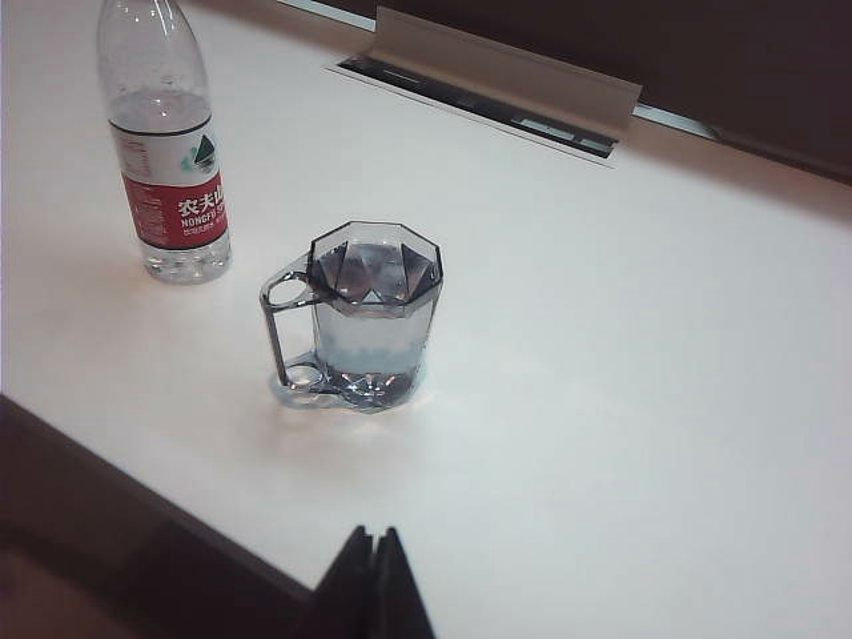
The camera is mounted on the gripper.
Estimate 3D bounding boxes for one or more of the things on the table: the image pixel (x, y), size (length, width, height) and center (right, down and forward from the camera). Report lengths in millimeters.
1. clear glass mug: [373, 289]; [104, 71, 103]; [-49, 4, 388] mm

